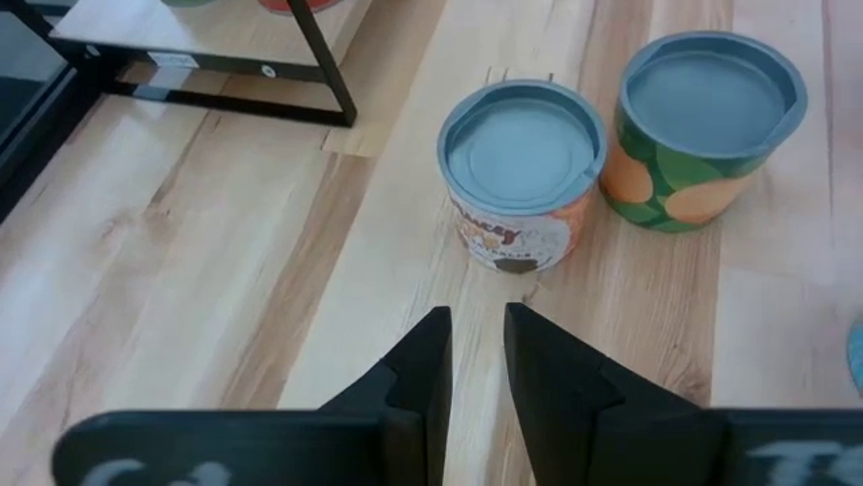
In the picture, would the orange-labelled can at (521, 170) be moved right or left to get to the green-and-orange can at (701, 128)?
right
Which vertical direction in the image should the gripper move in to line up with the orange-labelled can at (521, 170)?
up
